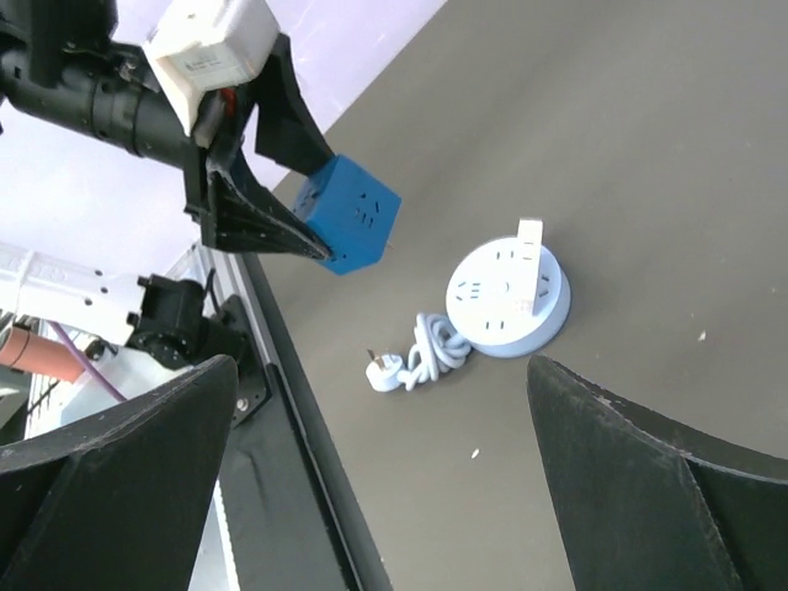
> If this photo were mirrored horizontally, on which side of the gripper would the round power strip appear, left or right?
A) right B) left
B
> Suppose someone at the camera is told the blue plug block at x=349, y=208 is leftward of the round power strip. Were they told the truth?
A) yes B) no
A
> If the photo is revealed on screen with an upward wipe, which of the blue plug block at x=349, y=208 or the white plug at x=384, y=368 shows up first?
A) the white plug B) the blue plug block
A
